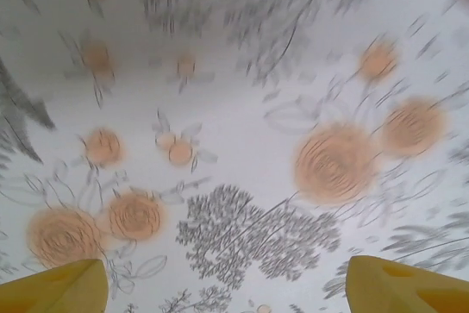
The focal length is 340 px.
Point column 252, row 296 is 0 millimeters above the tabletop.
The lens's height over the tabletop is 162 millimeters.
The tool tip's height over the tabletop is 80 millimeters.
